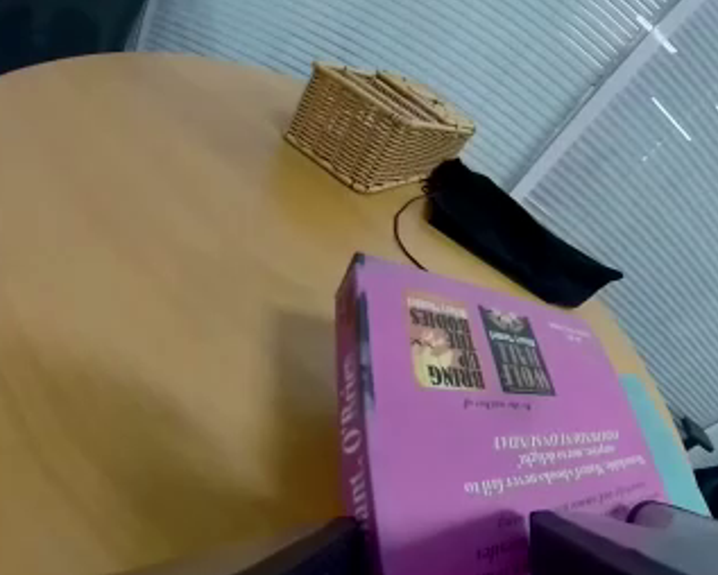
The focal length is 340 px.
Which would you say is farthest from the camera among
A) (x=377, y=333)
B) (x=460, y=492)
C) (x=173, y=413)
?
(x=173, y=413)

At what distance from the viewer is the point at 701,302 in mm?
604

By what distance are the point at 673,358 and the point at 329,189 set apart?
3.325ft

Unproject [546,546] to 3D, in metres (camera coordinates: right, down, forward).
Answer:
(0.044, 0.064, 0.060)

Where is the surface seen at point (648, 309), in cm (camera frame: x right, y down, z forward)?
(72.9, 2.6, 67.7)

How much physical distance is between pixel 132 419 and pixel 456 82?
0.746 m

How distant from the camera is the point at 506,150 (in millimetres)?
669

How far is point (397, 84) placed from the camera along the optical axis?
427 millimetres

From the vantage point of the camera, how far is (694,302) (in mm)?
614

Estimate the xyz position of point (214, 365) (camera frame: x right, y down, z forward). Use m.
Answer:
(-0.075, 0.037, 0.171)

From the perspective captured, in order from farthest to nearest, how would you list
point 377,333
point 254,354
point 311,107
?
point 311,107 > point 254,354 > point 377,333

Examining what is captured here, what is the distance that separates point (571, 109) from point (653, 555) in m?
0.772

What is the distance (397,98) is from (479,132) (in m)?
0.331

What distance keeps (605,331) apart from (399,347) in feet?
1.712

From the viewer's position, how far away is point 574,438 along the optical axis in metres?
0.116

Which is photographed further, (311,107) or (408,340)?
(311,107)

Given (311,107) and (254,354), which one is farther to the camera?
(311,107)

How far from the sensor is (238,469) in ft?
0.455

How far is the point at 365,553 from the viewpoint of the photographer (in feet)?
0.293

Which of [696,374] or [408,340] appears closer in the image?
[408,340]

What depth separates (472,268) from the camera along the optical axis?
0.375 meters

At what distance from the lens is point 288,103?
1.584ft

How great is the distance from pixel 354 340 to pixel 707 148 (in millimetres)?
852
